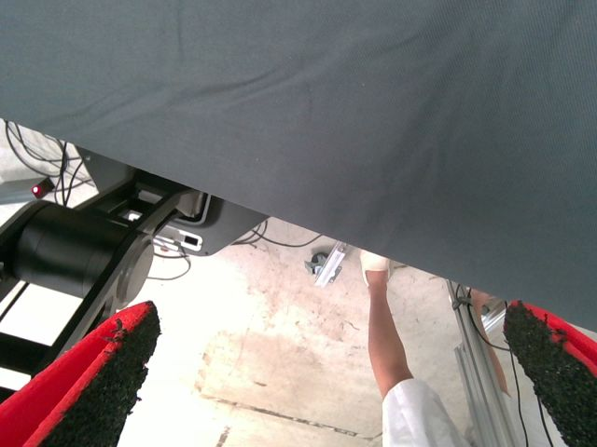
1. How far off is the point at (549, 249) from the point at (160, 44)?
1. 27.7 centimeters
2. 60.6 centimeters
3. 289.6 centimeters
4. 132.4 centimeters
1
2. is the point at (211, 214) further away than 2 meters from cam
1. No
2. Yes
1
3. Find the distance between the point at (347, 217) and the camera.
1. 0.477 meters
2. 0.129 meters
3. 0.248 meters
3
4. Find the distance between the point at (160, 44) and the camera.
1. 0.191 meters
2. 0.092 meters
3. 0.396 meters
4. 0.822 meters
1
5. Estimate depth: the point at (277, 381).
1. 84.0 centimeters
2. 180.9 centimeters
2
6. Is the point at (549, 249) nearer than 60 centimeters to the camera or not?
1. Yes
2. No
1
